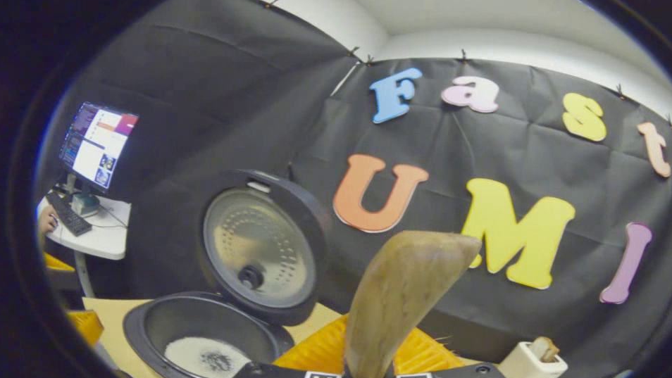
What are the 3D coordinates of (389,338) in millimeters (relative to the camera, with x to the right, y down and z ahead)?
(16, 54, 59)

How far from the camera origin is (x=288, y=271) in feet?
0.927

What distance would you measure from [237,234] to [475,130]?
33.18 inches

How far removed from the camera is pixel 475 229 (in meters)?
0.598

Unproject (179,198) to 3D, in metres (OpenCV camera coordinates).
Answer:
(-0.751, 0.010, 0.926)

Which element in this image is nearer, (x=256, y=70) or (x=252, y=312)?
(x=252, y=312)

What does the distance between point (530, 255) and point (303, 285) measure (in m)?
0.620

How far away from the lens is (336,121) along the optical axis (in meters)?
1.159

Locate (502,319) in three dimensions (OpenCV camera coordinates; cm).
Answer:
(46.6, 39.6, 42.3)

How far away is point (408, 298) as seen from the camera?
6.0 cm

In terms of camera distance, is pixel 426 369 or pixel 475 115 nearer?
pixel 426 369

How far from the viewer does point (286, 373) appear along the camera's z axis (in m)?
0.056

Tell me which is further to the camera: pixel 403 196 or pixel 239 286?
pixel 403 196

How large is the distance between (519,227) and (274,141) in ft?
3.481

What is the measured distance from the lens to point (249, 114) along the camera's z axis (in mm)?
1003

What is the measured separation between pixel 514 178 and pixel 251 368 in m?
0.797

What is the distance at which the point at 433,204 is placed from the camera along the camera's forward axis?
28.38 inches

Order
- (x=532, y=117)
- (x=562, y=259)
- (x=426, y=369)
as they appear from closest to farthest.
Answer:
(x=426, y=369) → (x=562, y=259) → (x=532, y=117)

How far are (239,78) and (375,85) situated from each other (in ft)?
2.349

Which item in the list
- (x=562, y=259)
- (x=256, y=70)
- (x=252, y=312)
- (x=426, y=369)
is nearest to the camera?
(x=426, y=369)

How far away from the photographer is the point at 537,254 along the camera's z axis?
442mm

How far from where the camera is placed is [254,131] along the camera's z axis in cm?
101.7

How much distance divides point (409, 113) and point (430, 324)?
0.945 meters
